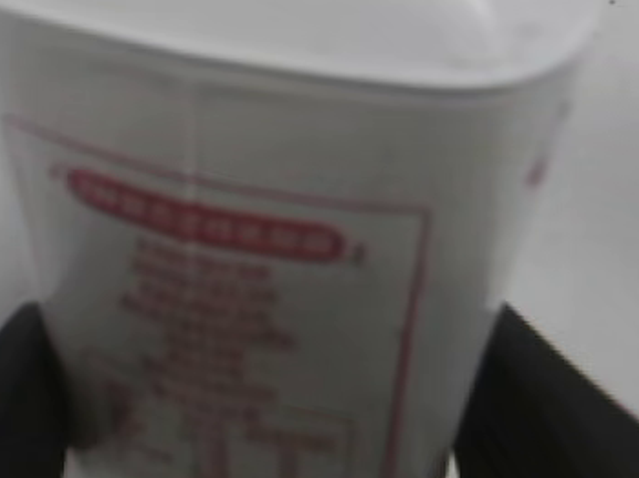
The end effector points straight at the bottle near <252, 227> after shifting 0.2 centimetres to the left and 3.7 centimetres up.
